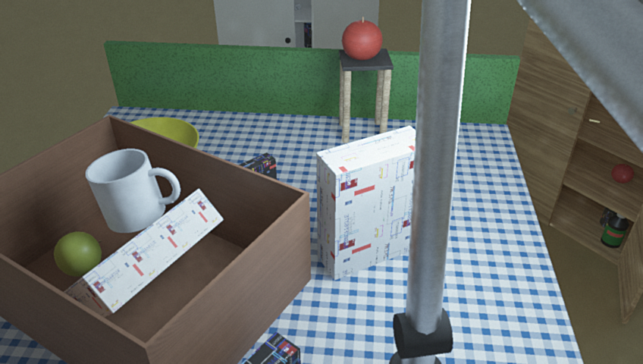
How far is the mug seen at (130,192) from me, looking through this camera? 761 mm.
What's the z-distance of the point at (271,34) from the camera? 2614 mm.
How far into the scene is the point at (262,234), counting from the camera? 698 mm.
